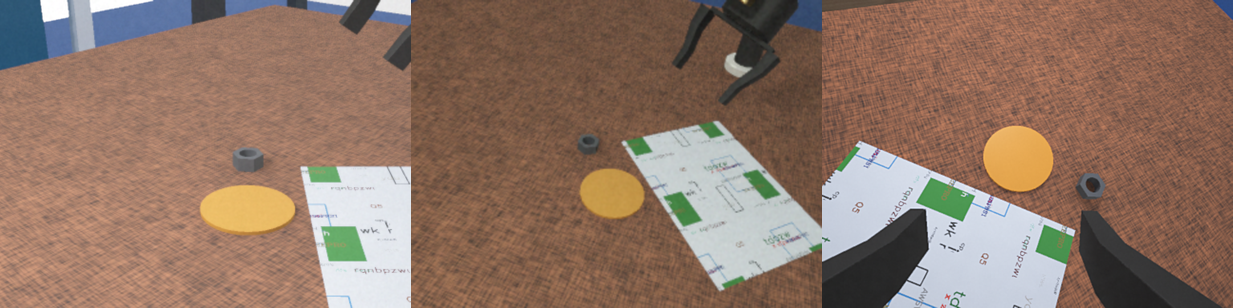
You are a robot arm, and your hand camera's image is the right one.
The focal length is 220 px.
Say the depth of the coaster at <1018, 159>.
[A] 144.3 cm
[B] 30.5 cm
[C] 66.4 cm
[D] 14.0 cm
[B]
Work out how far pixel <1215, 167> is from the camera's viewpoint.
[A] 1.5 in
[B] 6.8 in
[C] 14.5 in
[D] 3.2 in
[C]
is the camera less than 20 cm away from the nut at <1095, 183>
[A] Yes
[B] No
[B]
